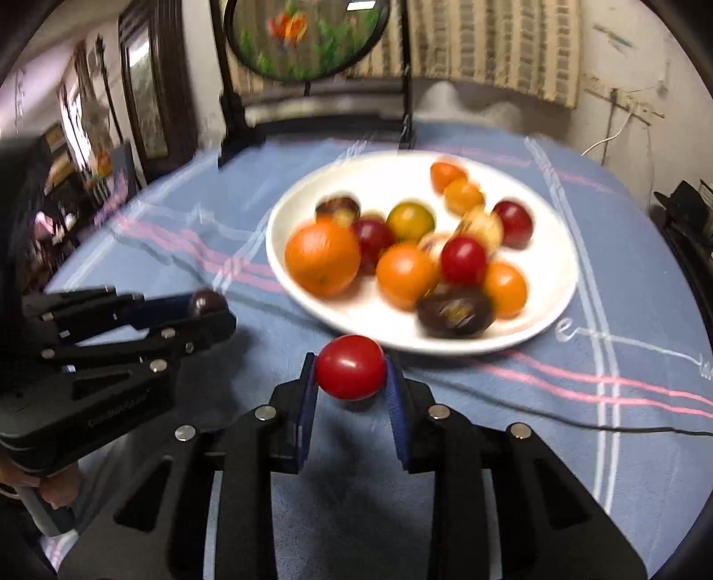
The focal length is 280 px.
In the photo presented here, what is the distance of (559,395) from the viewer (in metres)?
0.119

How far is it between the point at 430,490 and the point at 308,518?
6.2 centimetres

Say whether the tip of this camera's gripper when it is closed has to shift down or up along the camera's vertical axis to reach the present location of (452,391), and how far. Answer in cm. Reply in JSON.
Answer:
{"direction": "down", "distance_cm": 1.9}

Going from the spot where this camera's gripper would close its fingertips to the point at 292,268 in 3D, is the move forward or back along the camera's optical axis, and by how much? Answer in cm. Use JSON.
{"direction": "forward", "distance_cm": 2.5}

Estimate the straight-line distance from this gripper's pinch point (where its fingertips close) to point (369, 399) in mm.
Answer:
28

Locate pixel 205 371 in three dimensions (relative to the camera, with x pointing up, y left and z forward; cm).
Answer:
(-5.5, 10.0, 16.2)

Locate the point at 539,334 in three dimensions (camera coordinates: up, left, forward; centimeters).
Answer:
(-3.0, -12.7, 15.3)

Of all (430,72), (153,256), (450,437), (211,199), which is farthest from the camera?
(430,72)

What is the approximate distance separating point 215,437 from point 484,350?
0.121 metres

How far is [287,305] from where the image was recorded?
0.635 feet

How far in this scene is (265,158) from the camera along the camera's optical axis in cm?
41.9

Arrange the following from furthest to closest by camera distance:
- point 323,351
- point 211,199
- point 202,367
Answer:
1. point 211,199
2. point 202,367
3. point 323,351

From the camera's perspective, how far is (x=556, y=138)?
26.99 inches

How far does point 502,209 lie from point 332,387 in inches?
7.54

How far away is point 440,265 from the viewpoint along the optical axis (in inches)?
6.21

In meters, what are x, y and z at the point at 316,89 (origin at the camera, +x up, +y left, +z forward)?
(0.345, 0.062, 0.373)

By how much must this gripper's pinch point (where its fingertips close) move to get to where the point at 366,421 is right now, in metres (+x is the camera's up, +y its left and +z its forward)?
(-0.033, -0.006, 0.005)

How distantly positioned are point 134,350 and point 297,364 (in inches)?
3.92

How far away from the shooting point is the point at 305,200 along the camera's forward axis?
0.252m

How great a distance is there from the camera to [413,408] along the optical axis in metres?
0.084

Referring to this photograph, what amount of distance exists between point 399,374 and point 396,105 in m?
1.094

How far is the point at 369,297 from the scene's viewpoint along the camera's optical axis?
0.612 feet

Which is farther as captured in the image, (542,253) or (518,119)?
(518,119)

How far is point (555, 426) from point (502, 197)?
225mm

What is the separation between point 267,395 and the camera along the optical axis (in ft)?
0.490

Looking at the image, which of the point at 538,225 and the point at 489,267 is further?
the point at 538,225

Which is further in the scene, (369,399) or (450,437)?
(369,399)
